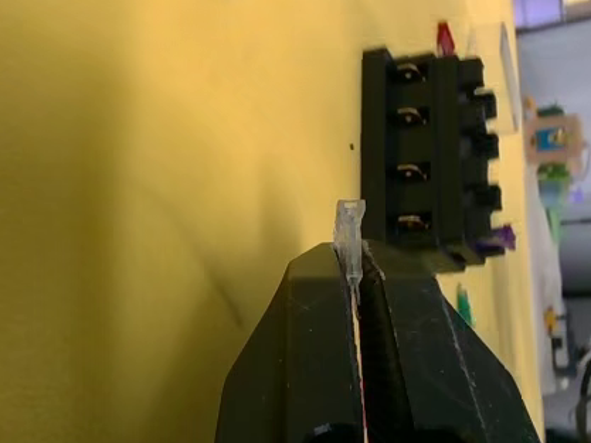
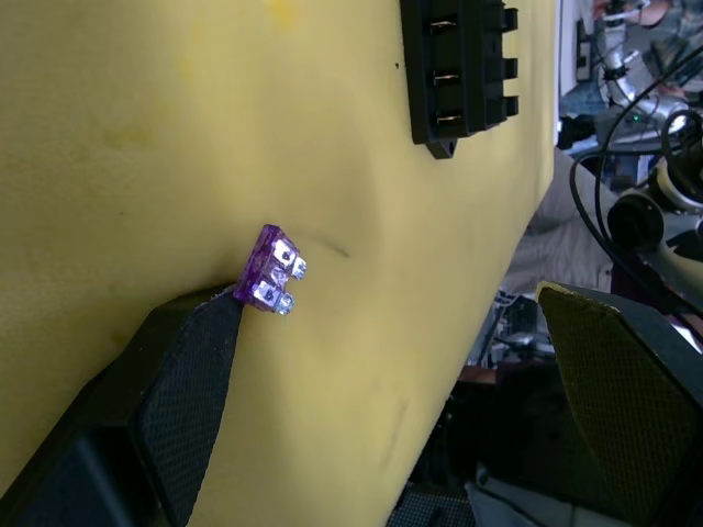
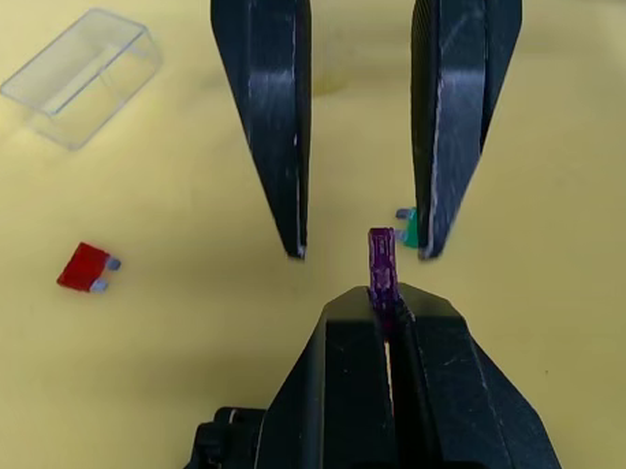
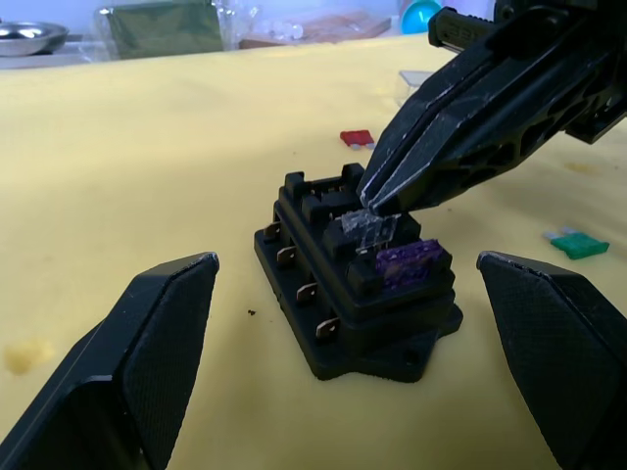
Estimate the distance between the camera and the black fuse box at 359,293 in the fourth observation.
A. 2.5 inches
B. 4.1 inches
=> B
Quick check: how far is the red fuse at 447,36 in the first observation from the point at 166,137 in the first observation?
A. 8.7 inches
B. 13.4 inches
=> A
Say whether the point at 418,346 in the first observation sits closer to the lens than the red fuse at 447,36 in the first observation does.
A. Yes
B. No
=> A
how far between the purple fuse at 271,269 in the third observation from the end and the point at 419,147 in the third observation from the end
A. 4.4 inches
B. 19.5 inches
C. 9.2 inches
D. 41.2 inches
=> A
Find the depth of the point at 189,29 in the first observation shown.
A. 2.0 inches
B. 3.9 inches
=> B
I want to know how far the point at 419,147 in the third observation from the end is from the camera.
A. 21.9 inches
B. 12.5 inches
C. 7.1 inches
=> C
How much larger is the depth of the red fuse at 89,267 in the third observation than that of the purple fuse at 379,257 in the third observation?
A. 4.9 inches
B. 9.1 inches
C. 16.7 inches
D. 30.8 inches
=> A
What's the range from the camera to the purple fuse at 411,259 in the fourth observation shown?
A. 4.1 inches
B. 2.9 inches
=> A
